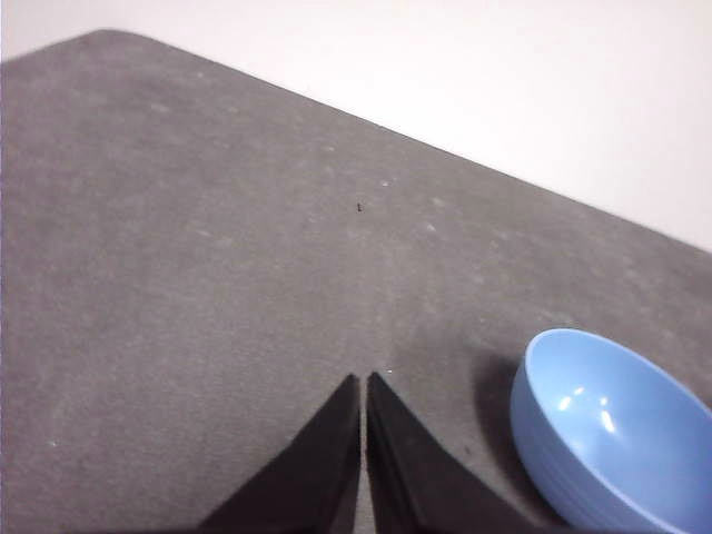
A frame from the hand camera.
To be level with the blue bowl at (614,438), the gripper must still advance 15.9 cm.
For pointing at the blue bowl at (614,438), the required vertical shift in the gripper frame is down.
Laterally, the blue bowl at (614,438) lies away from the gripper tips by 15.8 cm to the right.
